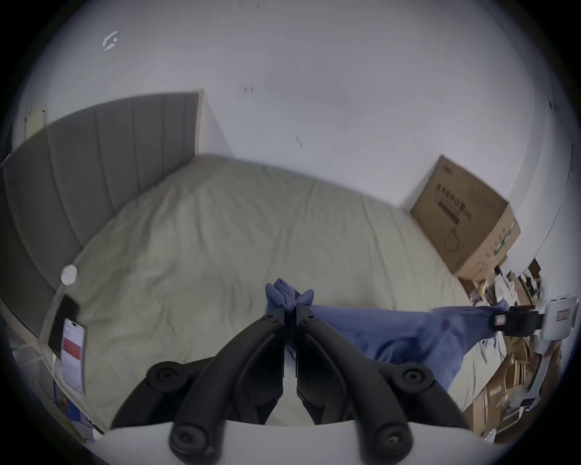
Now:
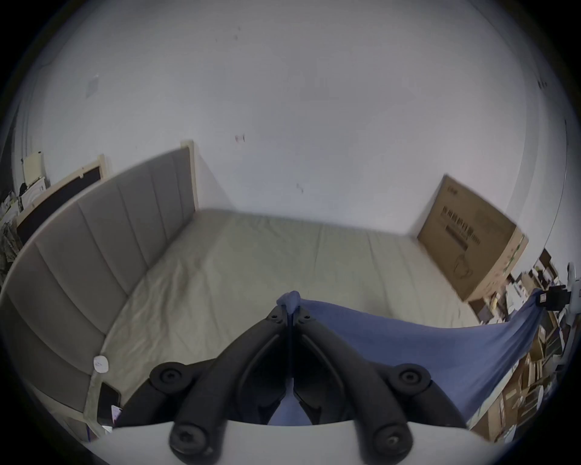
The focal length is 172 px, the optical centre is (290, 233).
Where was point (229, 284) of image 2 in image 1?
[219, 206]
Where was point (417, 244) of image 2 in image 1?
[410, 219]
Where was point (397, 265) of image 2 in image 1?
[387, 225]
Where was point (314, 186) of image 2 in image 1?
[313, 142]
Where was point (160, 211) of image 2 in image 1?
[163, 141]
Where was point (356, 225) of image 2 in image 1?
[350, 188]
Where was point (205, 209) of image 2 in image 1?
[204, 154]
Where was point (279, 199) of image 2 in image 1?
[278, 150]
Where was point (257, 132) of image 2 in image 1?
[265, 86]
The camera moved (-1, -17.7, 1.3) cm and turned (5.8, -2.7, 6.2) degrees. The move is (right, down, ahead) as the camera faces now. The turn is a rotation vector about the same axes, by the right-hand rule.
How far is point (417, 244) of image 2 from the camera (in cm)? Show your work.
Same point in image 1: (410, 219)
Lens distortion: too large to triangulate
Depth by eye ≈ 94.5 cm
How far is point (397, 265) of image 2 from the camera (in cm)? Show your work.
Same point in image 1: (387, 225)
Lens distortion: too large to triangulate
Depth by eye ≈ 73.3 cm
